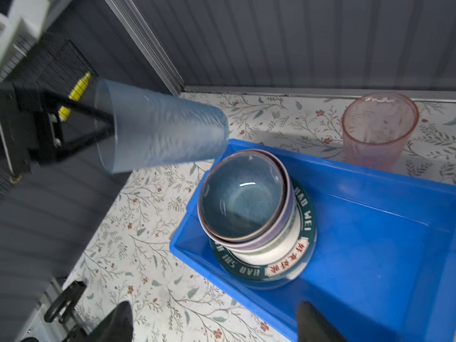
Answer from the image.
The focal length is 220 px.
If a printed copy of the photo were rotated by 180 degrees once, where would the pink tumbler be, left or right?
Answer: left
Relative to the gripper, which way, right or left in the camera view, is the pink tumbler's sideways misalignment?
Answer: right
